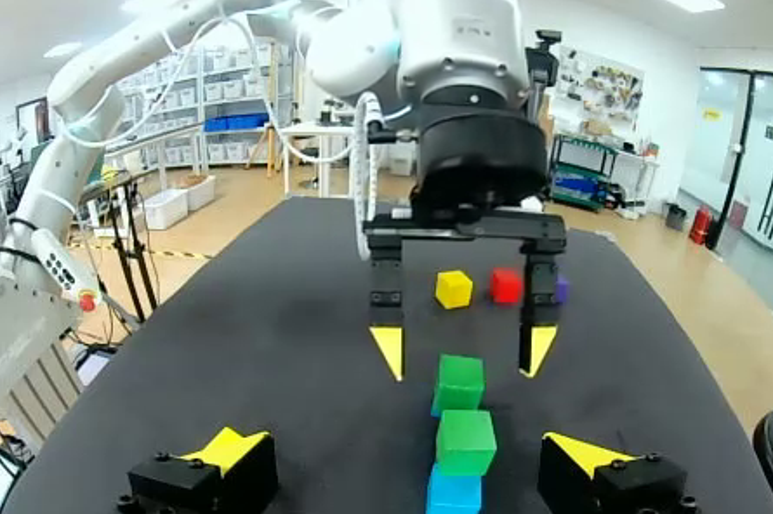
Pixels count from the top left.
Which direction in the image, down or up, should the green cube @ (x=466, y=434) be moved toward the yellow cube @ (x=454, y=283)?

up

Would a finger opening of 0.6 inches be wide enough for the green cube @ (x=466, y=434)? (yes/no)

no

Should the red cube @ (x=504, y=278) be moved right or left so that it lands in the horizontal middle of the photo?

left

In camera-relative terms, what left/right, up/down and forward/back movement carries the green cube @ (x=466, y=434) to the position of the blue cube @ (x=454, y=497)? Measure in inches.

left 0.3 / down 1.5 / back 0.3

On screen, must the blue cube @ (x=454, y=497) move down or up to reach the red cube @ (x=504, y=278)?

up

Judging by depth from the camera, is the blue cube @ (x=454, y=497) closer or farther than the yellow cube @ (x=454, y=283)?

closer

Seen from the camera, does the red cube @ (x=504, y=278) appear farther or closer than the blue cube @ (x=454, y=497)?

farther

